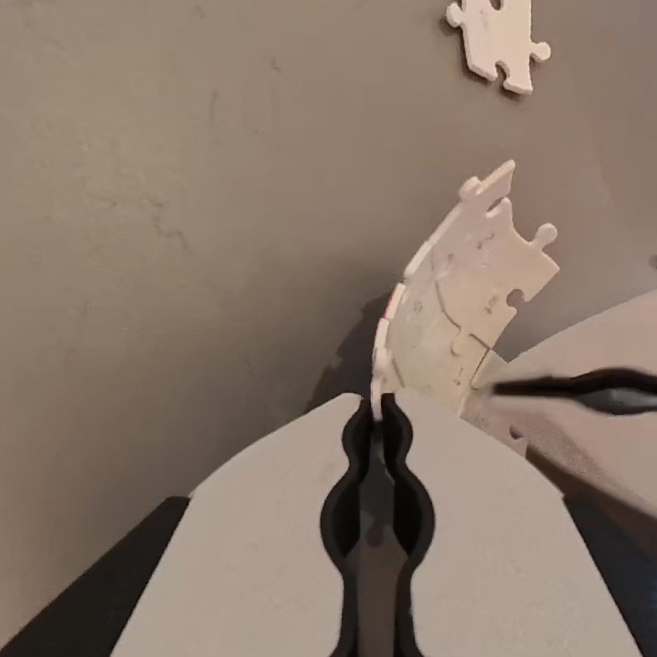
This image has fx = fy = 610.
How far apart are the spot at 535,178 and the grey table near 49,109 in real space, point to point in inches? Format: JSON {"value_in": 5.4}
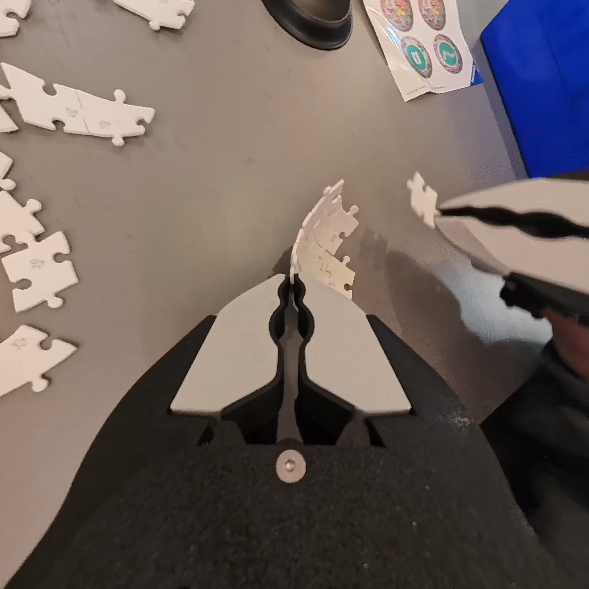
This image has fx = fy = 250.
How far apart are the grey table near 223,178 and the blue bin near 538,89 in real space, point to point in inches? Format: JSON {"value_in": 14.7}
